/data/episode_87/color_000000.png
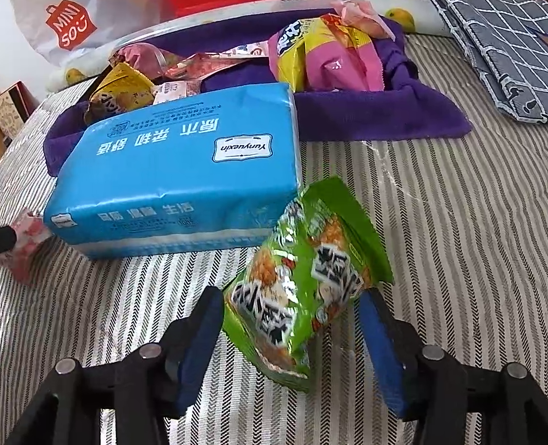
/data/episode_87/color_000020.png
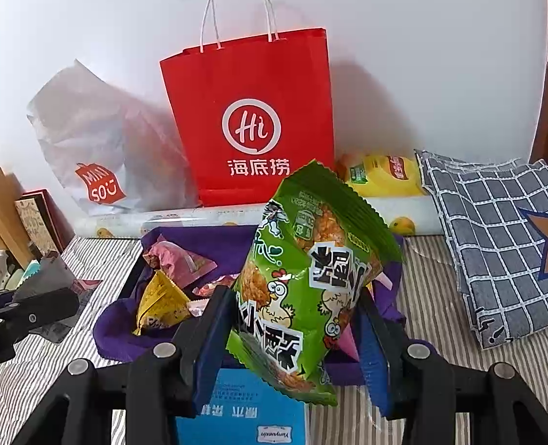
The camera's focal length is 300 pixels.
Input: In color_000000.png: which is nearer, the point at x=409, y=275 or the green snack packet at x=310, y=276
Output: The green snack packet at x=310, y=276.
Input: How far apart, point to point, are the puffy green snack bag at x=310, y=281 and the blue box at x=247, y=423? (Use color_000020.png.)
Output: 183 mm.
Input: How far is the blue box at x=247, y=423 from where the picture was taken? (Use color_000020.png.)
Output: 200 mm.
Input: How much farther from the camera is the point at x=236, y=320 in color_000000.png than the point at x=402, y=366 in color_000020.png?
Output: 50 mm.
